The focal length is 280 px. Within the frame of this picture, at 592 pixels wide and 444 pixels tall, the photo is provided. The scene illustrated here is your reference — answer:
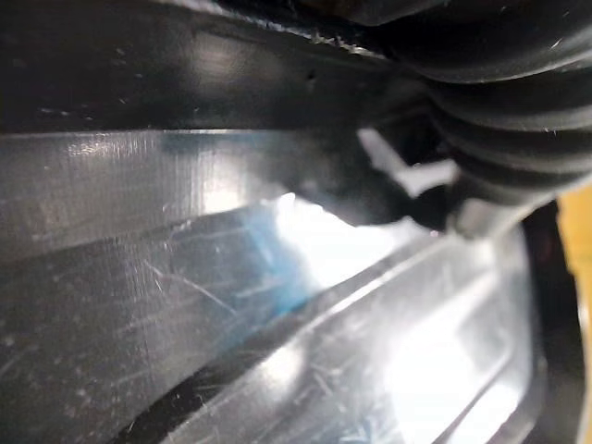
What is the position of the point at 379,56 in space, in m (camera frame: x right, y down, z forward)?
(0.016, -0.038, 0.061)

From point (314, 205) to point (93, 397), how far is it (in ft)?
0.23

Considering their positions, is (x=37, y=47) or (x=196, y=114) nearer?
(x=37, y=47)

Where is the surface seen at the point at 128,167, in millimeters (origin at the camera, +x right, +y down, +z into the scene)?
(-38, -14, 61)

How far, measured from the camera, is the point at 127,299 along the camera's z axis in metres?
0.06

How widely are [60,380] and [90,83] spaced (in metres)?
0.06

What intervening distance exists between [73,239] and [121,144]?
0.02m

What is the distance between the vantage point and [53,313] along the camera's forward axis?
0.05 meters

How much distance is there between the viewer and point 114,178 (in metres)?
0.06

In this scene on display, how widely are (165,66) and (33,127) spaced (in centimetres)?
2.9

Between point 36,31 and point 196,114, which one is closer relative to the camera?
point 36,31

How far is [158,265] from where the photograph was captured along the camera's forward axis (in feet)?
0.21

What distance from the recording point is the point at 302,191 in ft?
0.28

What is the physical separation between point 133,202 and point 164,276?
0.02 metres

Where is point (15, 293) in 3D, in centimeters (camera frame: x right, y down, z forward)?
(-5.3, 1.1, 5.1)

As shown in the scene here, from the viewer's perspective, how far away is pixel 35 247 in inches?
2.07

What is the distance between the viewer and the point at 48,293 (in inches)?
2.11

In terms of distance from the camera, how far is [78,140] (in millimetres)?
57

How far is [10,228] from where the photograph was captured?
0.167ft
